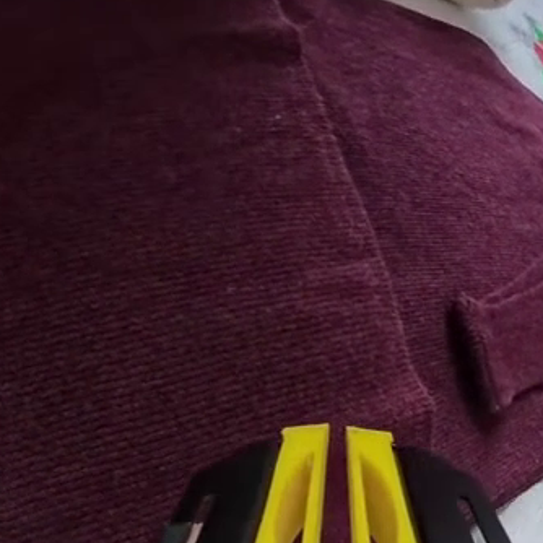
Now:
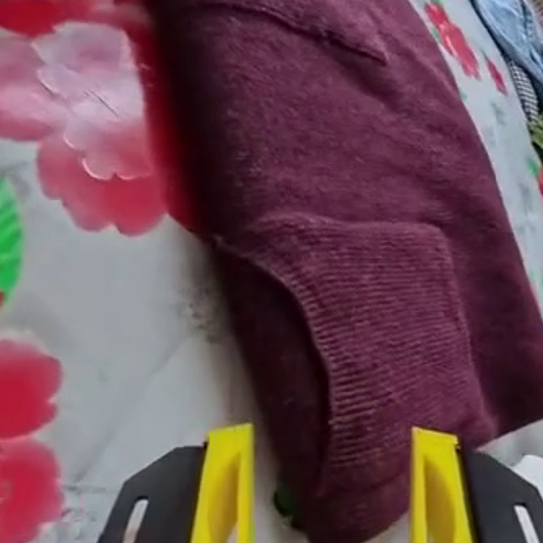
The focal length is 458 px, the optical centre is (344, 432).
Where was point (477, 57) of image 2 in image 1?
out of view
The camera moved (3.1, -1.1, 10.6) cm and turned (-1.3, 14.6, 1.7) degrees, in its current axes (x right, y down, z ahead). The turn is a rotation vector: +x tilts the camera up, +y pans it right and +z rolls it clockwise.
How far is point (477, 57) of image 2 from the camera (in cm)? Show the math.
Same point in image 1: out of view, so can't triangulate
Depth by eye ≈ 69.2 cm
